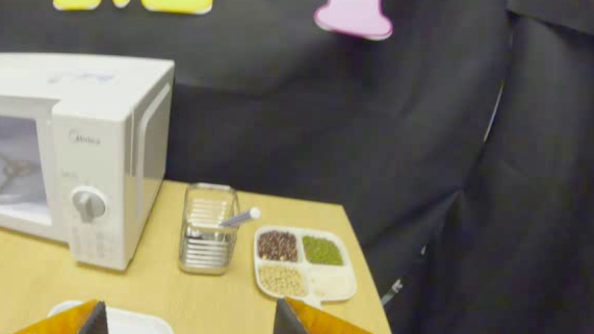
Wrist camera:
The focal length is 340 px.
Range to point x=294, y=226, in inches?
22.8

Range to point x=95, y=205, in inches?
11.5

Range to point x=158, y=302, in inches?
13.6

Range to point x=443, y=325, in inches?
29.8

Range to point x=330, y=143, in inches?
28.5

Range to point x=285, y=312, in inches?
5.2

